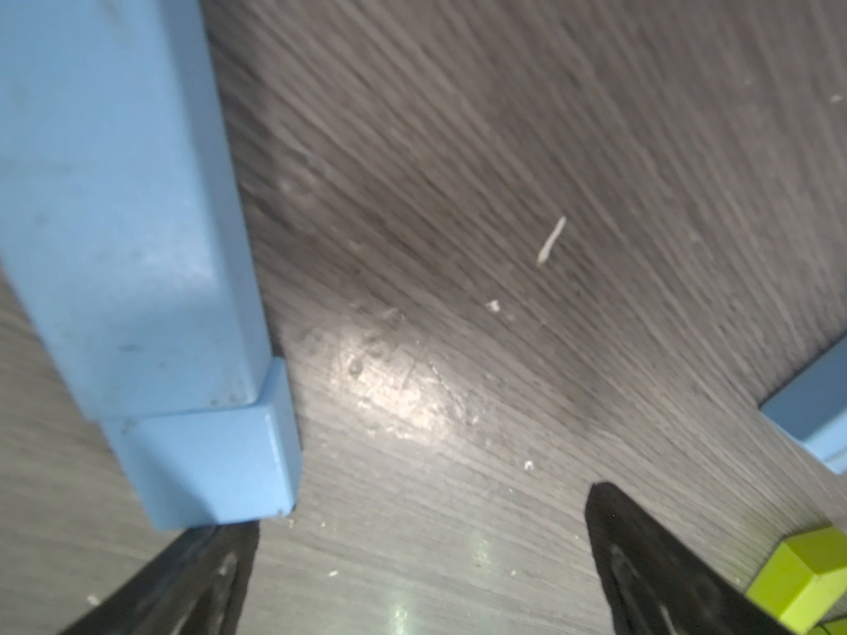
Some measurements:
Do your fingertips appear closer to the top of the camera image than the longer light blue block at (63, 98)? no
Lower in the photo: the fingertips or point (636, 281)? the fingertips
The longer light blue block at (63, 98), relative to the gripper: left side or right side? left
